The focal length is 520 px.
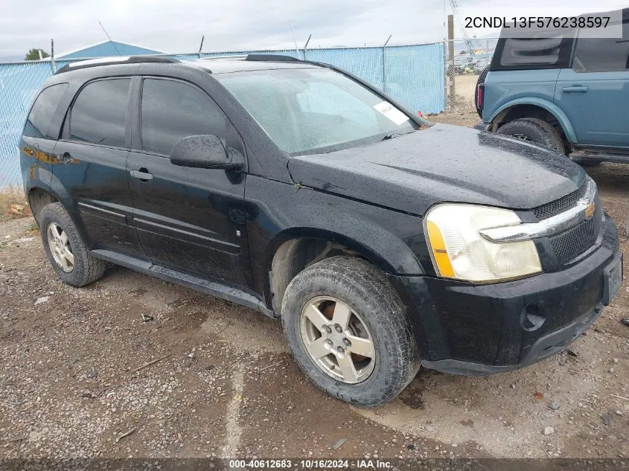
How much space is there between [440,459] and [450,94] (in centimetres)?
1474

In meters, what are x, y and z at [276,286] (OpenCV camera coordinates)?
(-0.22, 0.30, 3.02)

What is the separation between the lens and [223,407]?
286 cm

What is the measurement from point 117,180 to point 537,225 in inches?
107

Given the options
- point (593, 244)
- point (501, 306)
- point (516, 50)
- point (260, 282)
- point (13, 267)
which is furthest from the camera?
point (516, 50)

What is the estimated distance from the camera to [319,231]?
8.45ft

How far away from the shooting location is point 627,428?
98.4 inches

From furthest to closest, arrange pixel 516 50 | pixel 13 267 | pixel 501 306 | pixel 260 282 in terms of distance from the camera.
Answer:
pixel 516 50 > pixel 13 267 > pixel 260 282 > pixel 501 306

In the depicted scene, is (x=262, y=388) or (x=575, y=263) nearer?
(x=575, y=263)

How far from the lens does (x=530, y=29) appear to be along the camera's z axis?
627cm

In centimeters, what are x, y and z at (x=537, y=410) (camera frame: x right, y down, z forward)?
(116, 91, 268)

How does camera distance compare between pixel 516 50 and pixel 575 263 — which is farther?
pixel 516 50

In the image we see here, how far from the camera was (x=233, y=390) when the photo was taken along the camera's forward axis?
9.87 ft

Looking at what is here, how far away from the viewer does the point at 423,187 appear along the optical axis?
238 centimetres

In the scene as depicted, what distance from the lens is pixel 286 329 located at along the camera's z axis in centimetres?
290

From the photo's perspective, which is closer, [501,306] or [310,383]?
[501,306]

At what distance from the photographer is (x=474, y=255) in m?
2.22

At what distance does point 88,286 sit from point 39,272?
0.84m

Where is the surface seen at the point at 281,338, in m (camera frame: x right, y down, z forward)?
(-0.23, 0.70, 3.52)

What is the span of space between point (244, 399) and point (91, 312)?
1.89 meters

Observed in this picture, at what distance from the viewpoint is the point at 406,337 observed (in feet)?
8.06

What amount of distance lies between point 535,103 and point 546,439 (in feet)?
15.5

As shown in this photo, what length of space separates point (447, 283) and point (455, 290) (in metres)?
0.04
